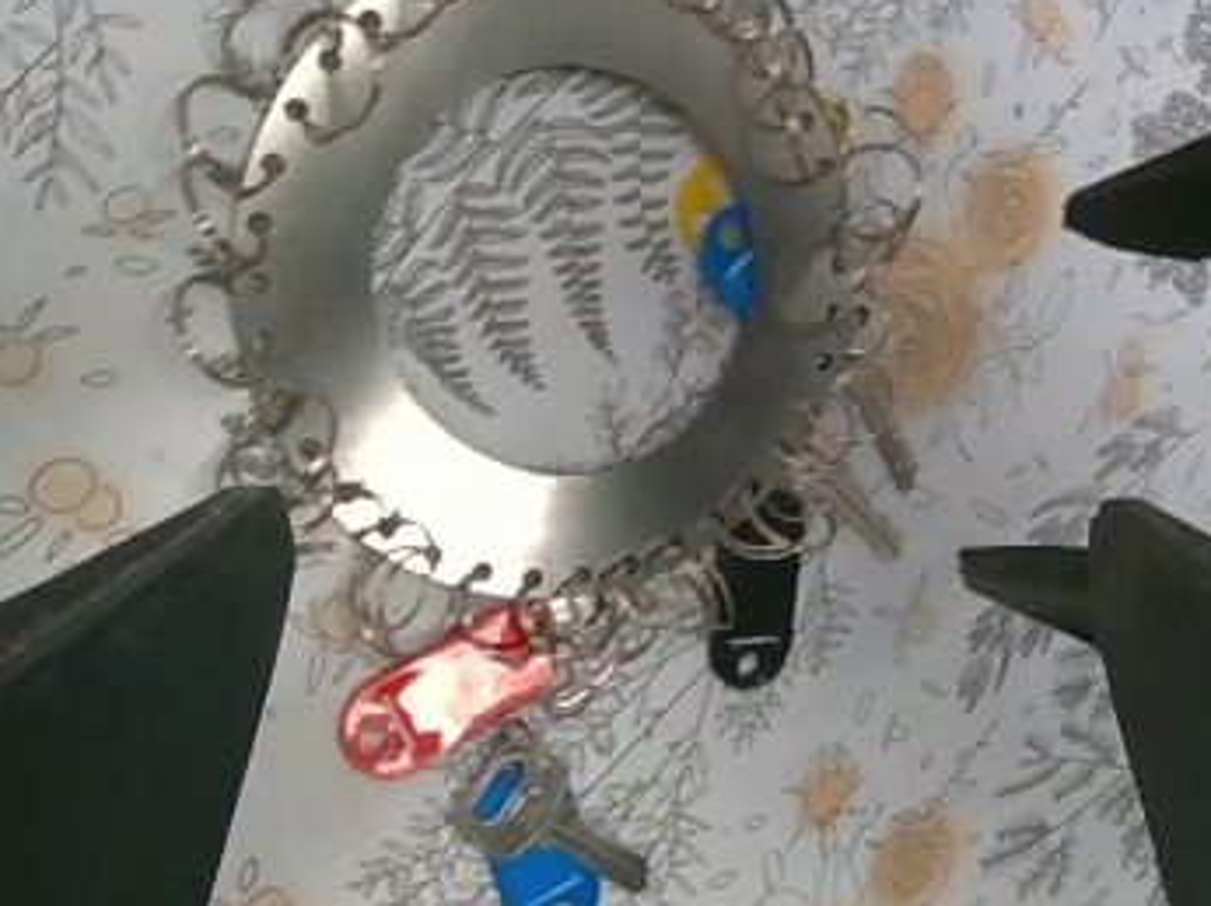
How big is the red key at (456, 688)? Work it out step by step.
Physical span ≈ 4.5 cm
Edge pixels: (344, 754), (535, 642)
Span in pixels = sqrt((535 - 344)^2 + (754 - 642)^2) = 221 px
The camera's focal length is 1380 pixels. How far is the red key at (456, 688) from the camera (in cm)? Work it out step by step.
Distance = focal length * physical span / span in pixels = 1380 * 4.5 / 221 = 28.1 cm
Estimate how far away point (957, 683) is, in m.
0.361
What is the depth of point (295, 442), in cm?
26.7
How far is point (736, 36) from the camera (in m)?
0.304
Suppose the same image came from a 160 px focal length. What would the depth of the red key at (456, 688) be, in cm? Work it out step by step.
Distance = focal length * physical span / span in pixels = 160 * 4.5 / 221 = 3.3 cm
